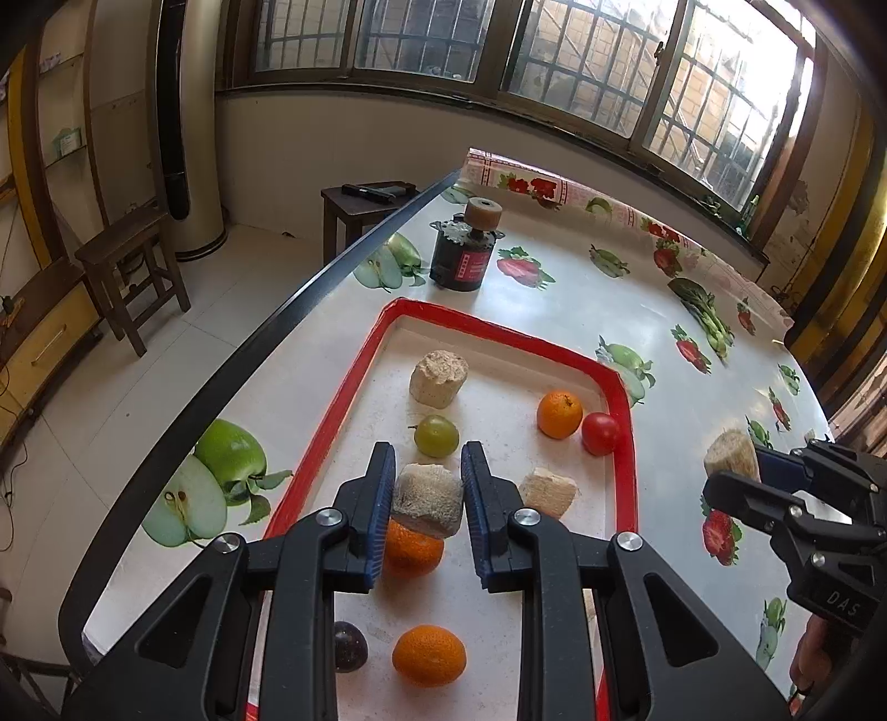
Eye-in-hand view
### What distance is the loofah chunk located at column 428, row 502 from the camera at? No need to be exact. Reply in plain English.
Depth: 103 mm.

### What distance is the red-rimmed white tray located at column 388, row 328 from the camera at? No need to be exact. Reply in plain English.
Depth: 265 mm.

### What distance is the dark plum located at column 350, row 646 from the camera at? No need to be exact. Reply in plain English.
Depth: 113 mm.

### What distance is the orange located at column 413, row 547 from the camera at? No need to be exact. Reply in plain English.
Depth: 146 mm.

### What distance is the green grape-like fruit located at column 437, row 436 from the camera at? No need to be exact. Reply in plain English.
Depth: 200 mm.

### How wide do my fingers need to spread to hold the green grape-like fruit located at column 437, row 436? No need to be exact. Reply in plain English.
28 mm wide.

